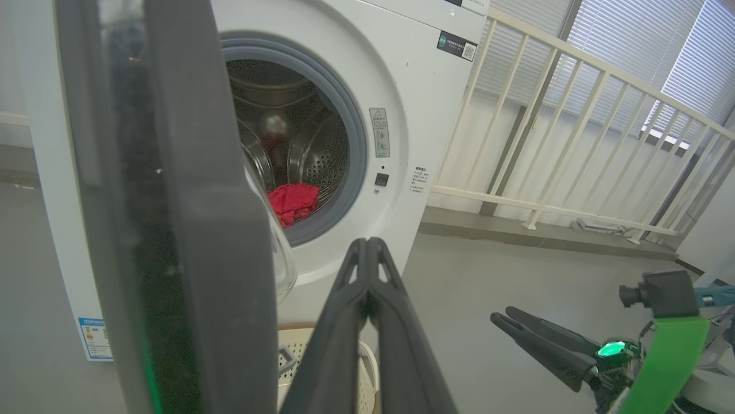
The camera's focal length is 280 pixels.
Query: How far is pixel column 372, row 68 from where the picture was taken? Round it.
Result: 41 centimetres
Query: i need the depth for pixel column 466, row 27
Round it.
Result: 40 centimetres
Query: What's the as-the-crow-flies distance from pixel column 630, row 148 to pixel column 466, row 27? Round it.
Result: 176 centimetres
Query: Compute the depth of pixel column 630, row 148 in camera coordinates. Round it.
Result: 153 centimetres
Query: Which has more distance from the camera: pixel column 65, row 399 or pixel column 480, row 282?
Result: Pixel column 480, row 282
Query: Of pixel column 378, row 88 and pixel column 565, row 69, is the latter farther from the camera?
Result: Yep
